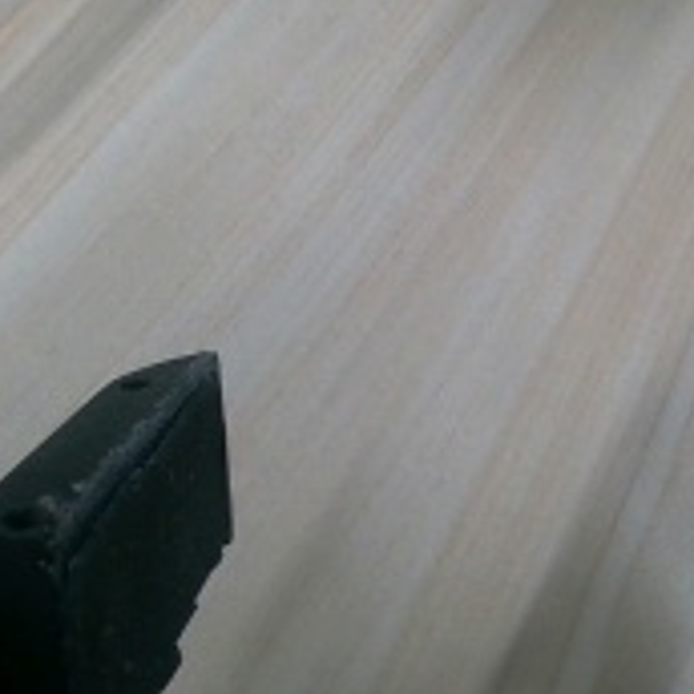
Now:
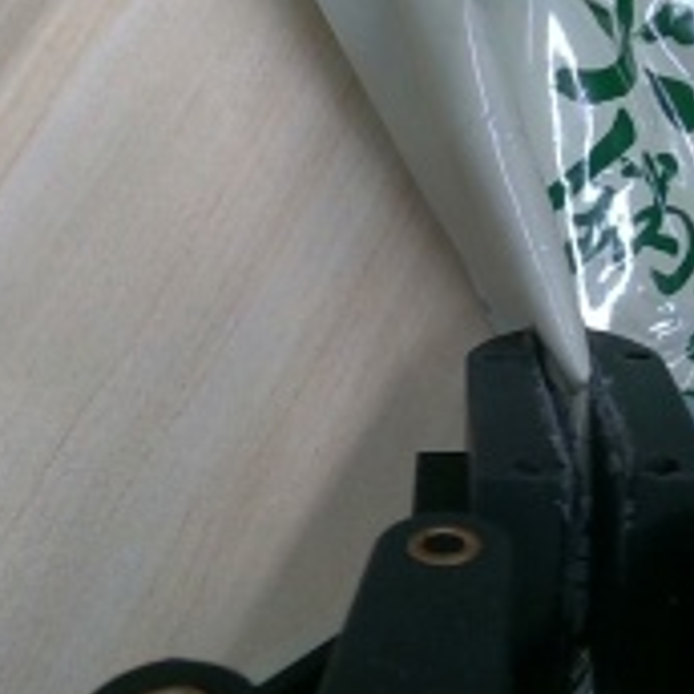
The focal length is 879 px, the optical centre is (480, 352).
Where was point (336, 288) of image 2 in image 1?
[326, 309]
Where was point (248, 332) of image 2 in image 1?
[245, 337]
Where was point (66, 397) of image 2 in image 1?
[82, 373]
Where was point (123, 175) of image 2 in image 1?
[158, 197]
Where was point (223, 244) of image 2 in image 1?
[235, 262]
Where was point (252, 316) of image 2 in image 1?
[250, 325]
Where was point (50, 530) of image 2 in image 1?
hidden
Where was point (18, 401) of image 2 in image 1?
[41, 372]
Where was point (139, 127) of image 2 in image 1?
[177, 159]
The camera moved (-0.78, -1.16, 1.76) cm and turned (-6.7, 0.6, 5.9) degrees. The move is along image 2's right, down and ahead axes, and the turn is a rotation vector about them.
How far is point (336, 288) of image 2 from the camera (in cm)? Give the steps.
In image 1: (326, 309)
Lens distortion: small
Corrected for the turn = (326, 309) rotated by (6.7, -0.6, -5.9) degrees = (306, 222)
Shift in y = 222 - 288 = -66 px
Pixels from centre = 222 - 352 = -130 px
Depth = (focal length · move down - pixels from centre · move ahead) / shift = (879 · (-1.16) - (-130) · 1.76) / (-66) = (-1019.64 - (-228.8)) / (-66) = -790.84 / (-66) = 12.0 cm
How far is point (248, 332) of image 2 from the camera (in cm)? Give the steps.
In image 1: (245, 337)
Lens distortion: small
Corrected for the turn = (245, 337) rotated by (6.7, -0.6, -5.9) degrees = (228, 259)
Shift in y = 259 - 332 = -73 px
Pixels from centre = 259 - 352 = -93 px
Depth = (focal length · move down - pixels from centre · move ahead) / shift = (879 · (-1.16) - (-93) · 1.76) / (-73) = (-1019.64 - (-163.68)) / (-73) = -855.96 / (-73) = 11.7 cm
